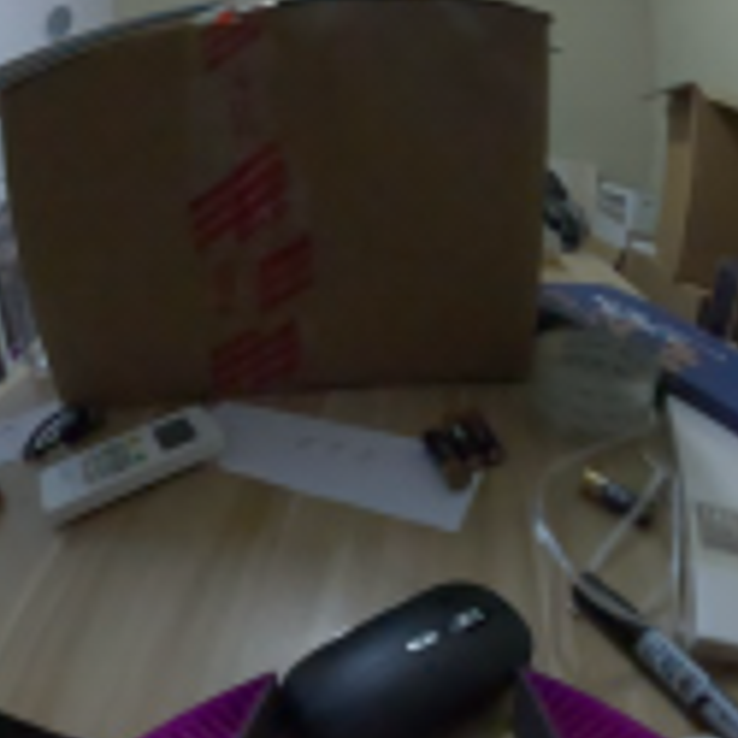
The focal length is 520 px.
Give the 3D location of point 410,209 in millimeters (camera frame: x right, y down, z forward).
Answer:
(27, -111, 345)

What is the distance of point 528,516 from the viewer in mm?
273

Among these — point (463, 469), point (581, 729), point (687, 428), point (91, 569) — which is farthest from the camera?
point (687, 428)

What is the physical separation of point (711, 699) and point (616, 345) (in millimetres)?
280

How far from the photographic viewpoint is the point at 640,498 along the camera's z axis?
0.280 meters

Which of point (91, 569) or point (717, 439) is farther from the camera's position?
point (717, 439)

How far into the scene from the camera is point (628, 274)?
2.131 meters

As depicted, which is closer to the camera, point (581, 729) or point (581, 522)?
point (581, 729)

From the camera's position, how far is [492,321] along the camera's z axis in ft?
1.273

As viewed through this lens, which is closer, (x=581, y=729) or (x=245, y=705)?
(x=581, y=729)

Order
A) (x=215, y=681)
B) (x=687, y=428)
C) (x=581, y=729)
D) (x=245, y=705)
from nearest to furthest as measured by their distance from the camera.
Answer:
(x=581, y=729), (x=245, y=705), (x=215, y=681), (x=687, y=428)

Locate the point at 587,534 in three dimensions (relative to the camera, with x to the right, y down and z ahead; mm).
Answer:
(122, 87, 257)

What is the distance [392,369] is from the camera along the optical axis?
403mm

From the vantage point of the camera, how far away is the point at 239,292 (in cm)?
36.7

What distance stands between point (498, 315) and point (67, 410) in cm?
36.2

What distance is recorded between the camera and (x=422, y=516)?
275mm

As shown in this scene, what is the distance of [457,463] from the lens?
0.977ft

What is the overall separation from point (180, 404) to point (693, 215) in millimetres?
1862

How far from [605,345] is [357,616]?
27.5cm

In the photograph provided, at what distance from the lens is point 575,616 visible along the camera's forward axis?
207mm

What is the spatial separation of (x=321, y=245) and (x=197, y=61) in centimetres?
16.6

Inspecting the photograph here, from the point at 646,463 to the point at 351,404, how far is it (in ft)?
0.718

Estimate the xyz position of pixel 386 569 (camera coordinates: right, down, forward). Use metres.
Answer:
(0.009, 0.098, 0.242)
